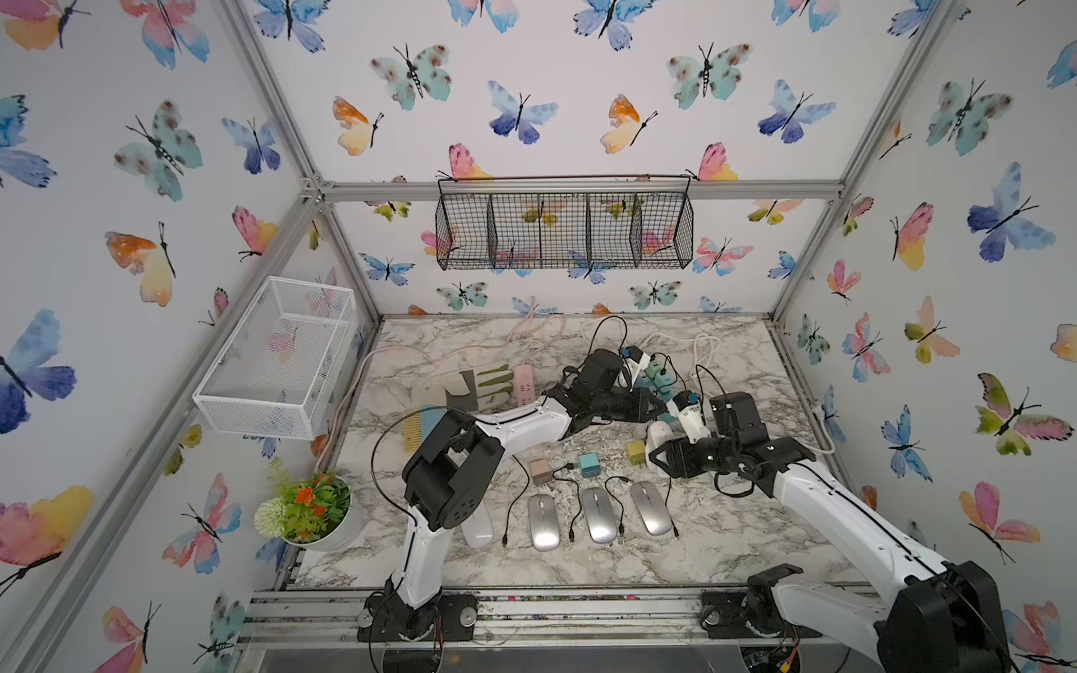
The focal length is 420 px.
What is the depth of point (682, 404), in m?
0.76
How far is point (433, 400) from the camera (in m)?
1.05
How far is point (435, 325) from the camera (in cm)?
122.0
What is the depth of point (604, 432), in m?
1.00
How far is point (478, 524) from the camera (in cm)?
84.7
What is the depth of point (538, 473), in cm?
91.4
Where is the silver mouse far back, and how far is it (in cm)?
(653, 512), 86.1 cm
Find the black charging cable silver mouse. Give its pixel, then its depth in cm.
(570, 465), 94.2 cm
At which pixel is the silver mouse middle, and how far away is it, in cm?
(597, 507), 85.8 cm
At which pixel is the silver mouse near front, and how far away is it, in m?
(542, 508), 0.861 m
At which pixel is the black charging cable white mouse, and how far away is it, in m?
(527, 482), 0.917 m
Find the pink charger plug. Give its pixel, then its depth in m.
(541, 469), 0.922 m
